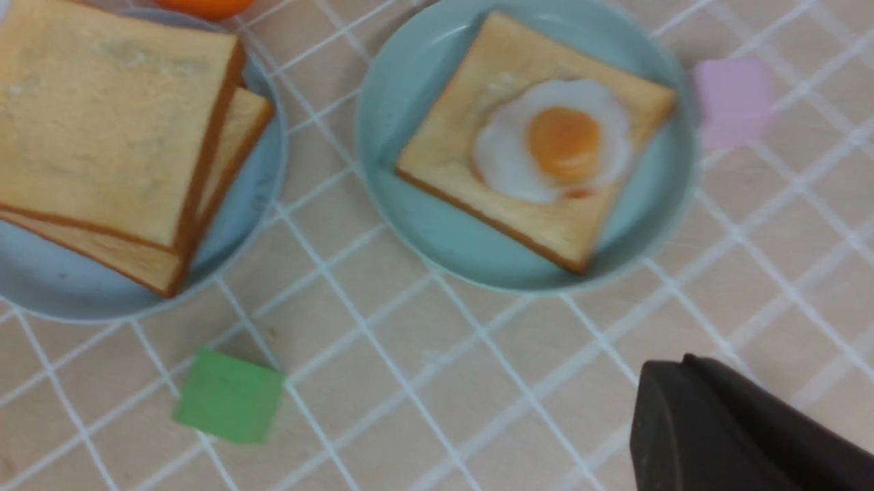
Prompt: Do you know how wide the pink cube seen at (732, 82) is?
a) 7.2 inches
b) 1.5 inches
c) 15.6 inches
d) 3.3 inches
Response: b)

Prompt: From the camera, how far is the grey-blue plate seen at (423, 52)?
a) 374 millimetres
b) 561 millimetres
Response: a)

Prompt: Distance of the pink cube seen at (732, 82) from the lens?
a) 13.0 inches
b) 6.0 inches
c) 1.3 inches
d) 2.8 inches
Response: a)

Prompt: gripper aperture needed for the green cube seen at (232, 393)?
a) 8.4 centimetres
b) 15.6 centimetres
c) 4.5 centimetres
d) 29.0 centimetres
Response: c)

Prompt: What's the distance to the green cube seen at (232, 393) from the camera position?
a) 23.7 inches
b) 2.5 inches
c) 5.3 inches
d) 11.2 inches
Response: d)

